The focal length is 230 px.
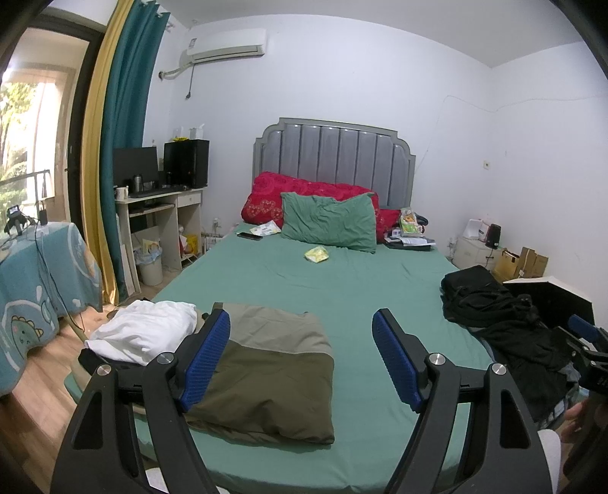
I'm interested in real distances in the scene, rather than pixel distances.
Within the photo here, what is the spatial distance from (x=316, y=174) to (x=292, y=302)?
1421 mm

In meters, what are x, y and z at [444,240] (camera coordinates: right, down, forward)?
(1.492, -0.099, 2.143)

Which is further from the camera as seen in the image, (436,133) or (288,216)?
(436,133)

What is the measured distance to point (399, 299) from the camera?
2.812 ft

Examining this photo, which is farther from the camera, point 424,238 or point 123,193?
point 424,238

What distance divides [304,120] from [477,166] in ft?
6.047

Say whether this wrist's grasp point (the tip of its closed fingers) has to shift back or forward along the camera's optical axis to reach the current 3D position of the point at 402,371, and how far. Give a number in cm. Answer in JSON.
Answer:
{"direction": "back", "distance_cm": 4.6}

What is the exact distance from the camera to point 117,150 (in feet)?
3.919

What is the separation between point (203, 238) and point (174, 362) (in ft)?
7.475

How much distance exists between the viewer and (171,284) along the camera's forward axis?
2.670 ft

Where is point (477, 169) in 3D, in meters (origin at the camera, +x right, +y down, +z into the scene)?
(1.851, -0.848, 1.863)

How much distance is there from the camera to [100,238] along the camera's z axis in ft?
3.499

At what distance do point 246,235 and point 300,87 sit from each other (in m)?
1.400

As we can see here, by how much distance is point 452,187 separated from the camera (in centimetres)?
195.2

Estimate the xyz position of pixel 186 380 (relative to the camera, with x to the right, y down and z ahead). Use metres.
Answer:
(-0.045, 0.051, 0.073)

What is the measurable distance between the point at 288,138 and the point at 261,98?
1.566 feet

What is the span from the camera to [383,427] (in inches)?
13.77

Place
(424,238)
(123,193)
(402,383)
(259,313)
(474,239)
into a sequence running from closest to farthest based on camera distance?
1. (402,383)
2. (259,313)
3. (123,193)
4. (424,238)
5. (474,239)

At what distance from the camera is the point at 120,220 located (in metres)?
1.204

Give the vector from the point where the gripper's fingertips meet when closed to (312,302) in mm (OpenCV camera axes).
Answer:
(40, 150, 676)

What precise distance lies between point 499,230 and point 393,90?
169.6 cm

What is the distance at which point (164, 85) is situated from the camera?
1.577m

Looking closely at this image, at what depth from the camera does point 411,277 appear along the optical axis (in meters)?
1.065

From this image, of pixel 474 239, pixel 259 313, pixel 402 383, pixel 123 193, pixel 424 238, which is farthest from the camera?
pixel 474 239

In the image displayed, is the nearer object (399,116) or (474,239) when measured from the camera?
(399,116)

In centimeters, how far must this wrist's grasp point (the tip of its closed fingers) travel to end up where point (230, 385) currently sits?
33.2

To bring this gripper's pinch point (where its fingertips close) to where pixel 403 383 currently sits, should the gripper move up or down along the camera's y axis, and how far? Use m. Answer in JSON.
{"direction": "down", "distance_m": 0.022}
